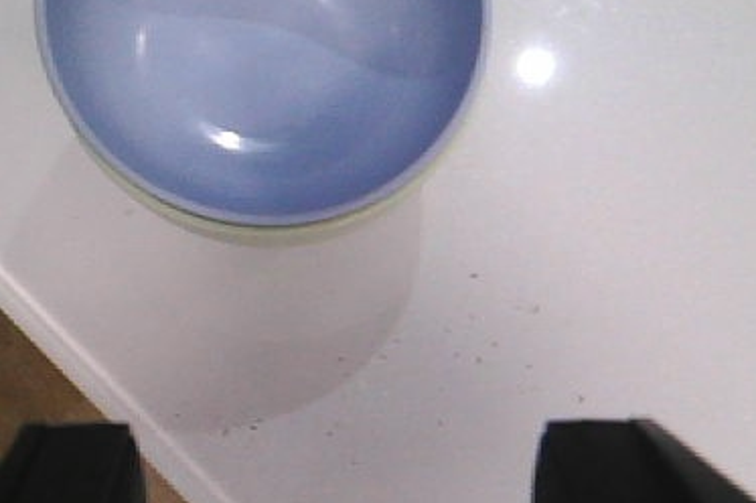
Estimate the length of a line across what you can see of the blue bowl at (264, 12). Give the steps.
True size: about 13.4 cm
Edge pixels: (39, 12), (483, 12)
Apparent size = 483 - 39 = 444 px
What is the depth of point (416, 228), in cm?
35.3
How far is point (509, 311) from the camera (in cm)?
34.2
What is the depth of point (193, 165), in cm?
33.4
